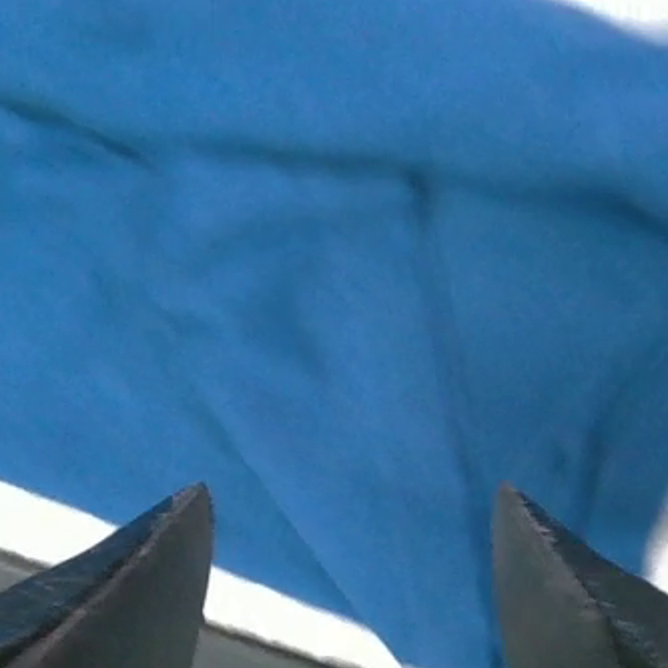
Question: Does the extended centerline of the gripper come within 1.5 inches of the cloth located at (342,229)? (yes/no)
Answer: Yes.

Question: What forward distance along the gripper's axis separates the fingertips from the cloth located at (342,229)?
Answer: 108 millimeters.

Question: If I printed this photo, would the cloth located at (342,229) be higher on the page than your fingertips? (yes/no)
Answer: Yes.

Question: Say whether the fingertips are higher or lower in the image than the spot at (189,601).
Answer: Higher.

